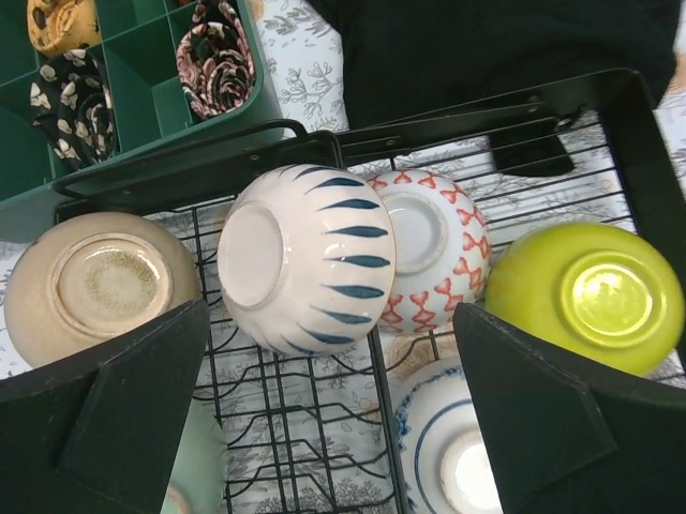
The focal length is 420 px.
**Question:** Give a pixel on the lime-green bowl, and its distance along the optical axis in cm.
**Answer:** (590, 295), 22.2 centimeters

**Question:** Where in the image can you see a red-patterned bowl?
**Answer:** (429, 247)

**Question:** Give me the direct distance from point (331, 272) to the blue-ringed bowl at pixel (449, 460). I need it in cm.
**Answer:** My estimate is 12.2 centimeters.

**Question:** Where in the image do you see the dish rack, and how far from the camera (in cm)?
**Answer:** (643, 140), 26.1 centimeters

